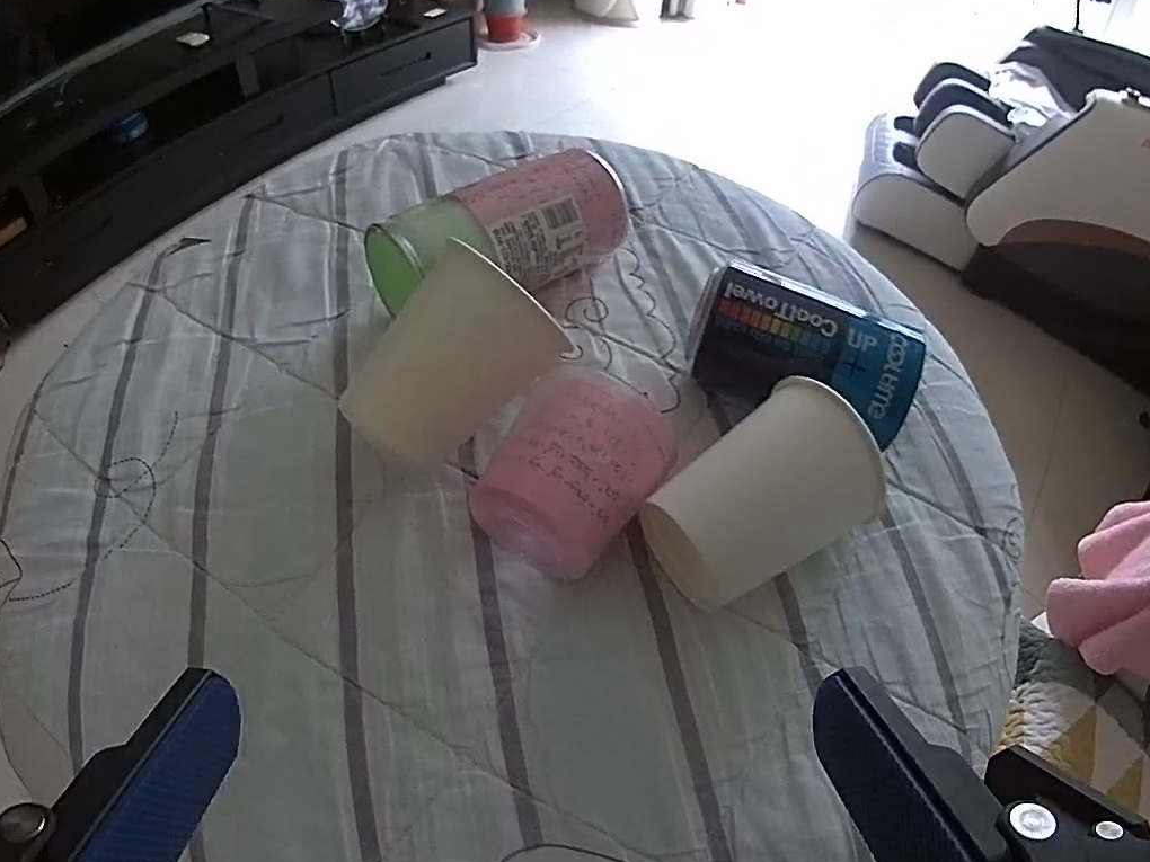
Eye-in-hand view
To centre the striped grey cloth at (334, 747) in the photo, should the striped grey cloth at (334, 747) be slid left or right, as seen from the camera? Right
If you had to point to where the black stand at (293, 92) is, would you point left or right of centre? Left
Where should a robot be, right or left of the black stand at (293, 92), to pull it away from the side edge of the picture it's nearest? Right
